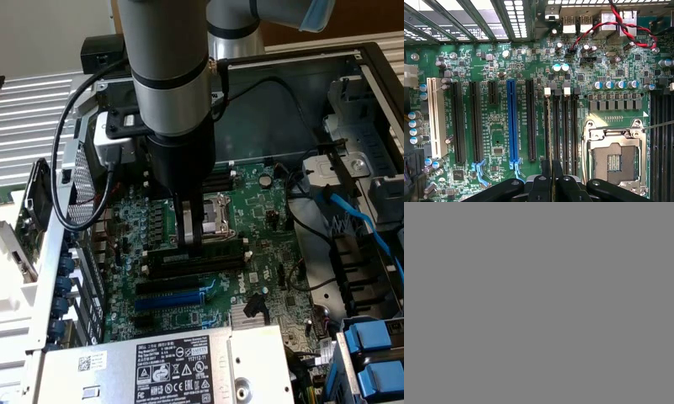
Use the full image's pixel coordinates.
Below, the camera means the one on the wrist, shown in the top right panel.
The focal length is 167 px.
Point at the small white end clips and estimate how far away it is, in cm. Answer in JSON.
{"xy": [547, 90], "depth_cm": 17.1}
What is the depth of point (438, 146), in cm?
17.5
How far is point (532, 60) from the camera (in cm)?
18.7
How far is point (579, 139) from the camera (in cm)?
19.2
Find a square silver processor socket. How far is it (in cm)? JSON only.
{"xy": [614, 157], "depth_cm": 19.3}
